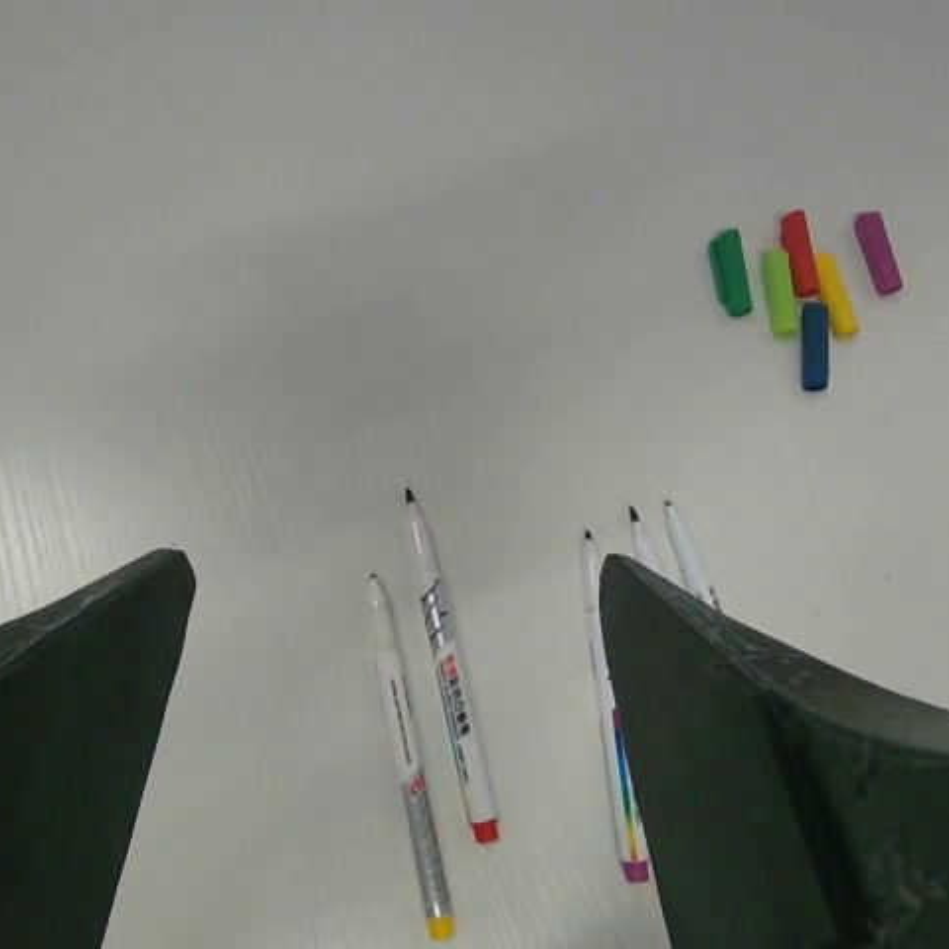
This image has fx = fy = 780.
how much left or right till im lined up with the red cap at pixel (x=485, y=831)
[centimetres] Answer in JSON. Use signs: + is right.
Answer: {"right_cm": 2.1}
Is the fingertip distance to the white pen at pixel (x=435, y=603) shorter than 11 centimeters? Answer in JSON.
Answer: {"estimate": false}
